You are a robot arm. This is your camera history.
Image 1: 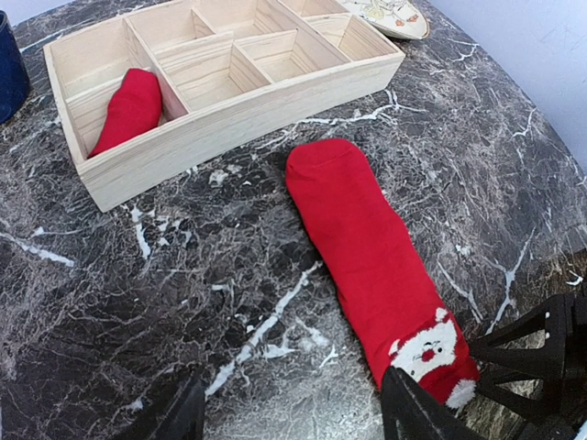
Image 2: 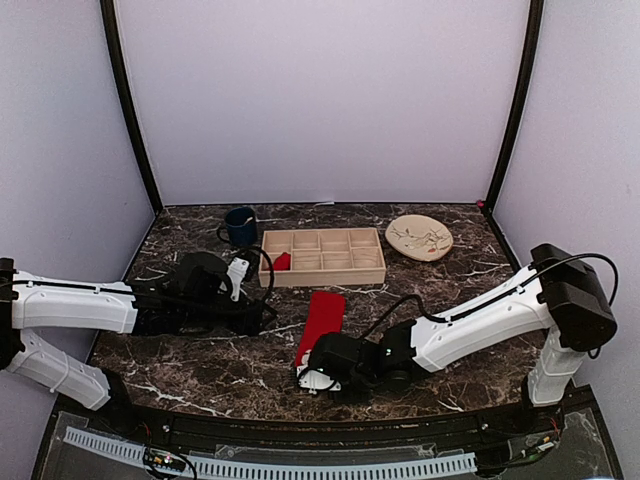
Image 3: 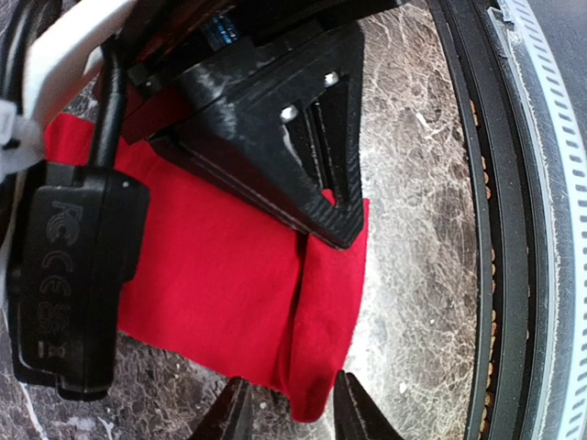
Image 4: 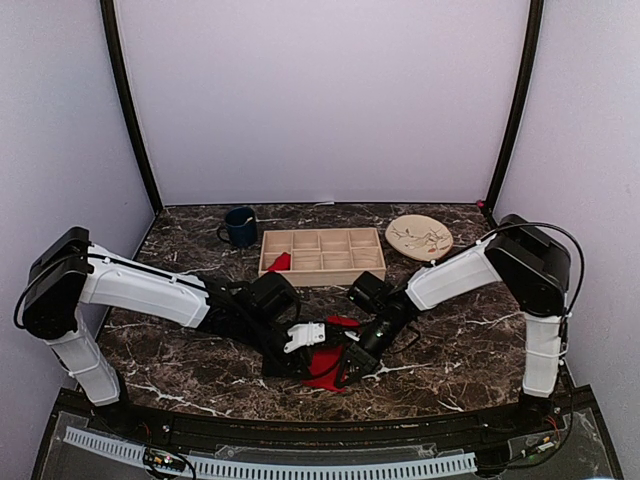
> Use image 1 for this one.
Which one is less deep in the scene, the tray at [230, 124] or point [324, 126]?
the tray at [230, 124]
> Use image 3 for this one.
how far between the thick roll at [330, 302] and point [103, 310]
around 3.1 inches
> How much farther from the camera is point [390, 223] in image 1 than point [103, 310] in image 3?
7.3 inches
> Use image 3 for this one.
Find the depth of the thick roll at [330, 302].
around 4.4 inches
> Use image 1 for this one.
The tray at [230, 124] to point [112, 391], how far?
around 7.7 inches
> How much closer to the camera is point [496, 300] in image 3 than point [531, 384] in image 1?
3.1 inches
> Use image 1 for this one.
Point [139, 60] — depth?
around 8.9 inches
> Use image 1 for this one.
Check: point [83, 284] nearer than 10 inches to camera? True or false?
true
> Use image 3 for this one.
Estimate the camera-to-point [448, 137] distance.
around 5.9 inches
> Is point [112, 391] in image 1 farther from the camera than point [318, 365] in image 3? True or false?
true
